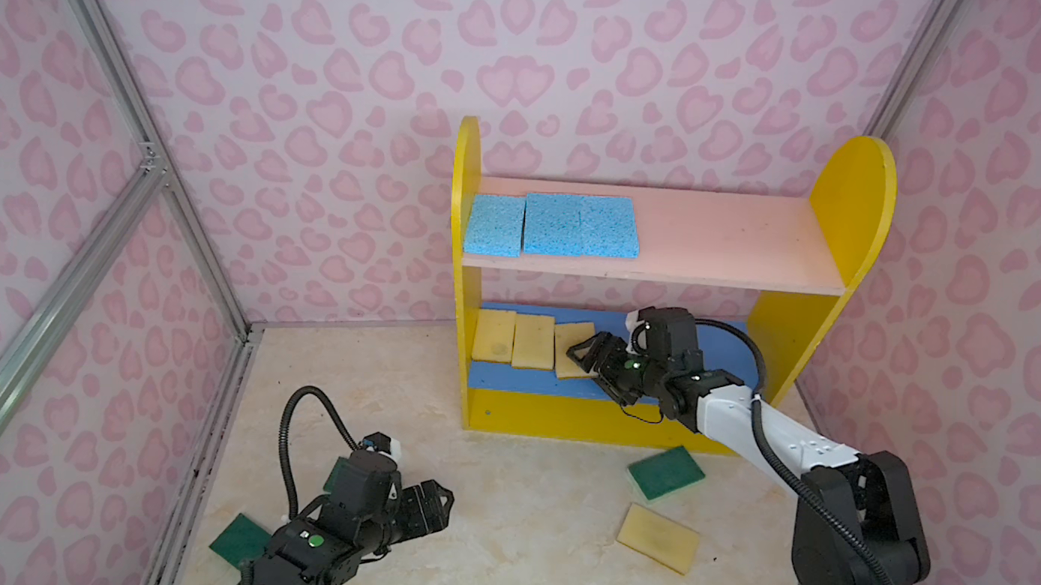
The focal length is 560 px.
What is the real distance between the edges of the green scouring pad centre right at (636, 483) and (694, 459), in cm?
11.5
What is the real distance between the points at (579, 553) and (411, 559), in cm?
27.1
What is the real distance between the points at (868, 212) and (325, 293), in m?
0.961
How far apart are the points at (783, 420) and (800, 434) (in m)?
0.028
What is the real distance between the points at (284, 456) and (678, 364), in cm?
49.7
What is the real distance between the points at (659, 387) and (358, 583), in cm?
54.5
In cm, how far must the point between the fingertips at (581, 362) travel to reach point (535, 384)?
8.4
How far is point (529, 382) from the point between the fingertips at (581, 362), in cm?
9.3
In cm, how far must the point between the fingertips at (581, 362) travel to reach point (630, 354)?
11.2
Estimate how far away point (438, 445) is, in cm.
104.2
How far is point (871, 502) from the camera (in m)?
0.535
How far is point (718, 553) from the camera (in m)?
0.902
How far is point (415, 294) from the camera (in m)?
1.194
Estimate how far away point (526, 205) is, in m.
0.794
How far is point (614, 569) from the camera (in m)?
0.888
